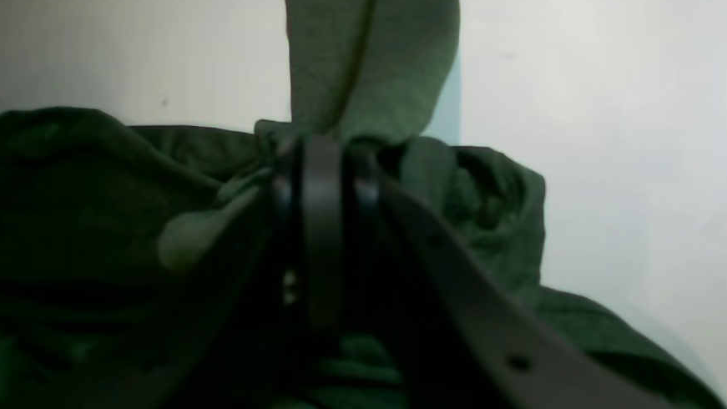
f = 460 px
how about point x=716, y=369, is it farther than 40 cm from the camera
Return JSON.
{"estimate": false}
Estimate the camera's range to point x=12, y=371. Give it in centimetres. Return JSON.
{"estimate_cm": 26.4}
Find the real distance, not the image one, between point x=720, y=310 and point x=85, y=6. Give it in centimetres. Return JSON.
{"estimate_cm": 46.7}
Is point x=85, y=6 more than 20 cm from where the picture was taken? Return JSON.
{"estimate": true}
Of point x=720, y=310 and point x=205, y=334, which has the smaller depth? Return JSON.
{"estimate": "point x=205, y=334"}
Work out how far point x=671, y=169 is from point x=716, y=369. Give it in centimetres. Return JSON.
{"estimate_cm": 8.2}
